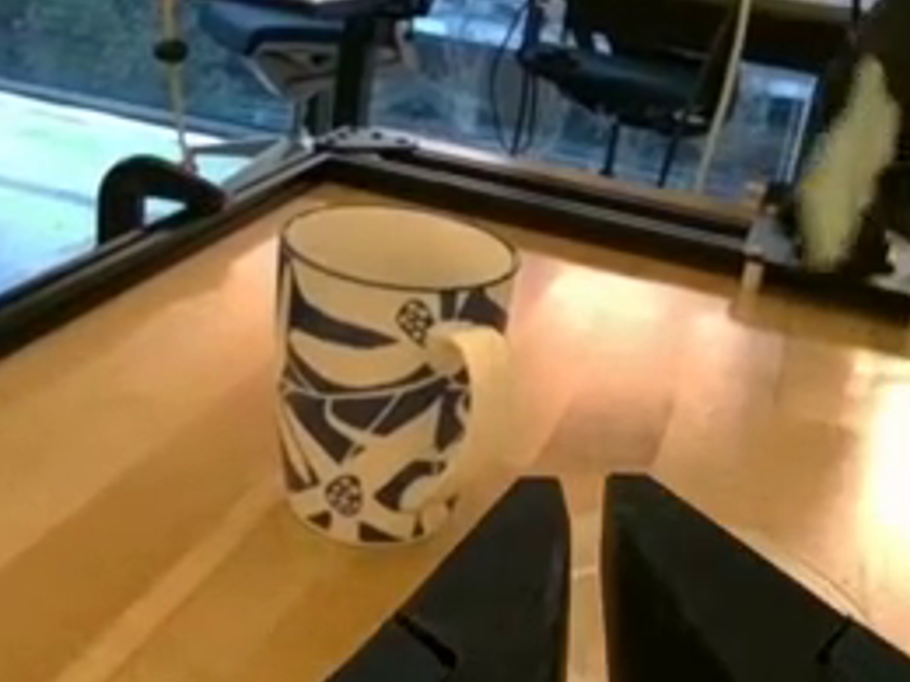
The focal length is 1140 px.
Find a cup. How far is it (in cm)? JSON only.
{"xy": [393, 292], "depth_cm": 36.4}
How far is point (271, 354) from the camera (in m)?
0.553
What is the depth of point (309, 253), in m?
0.403
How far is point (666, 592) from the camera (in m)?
0.081
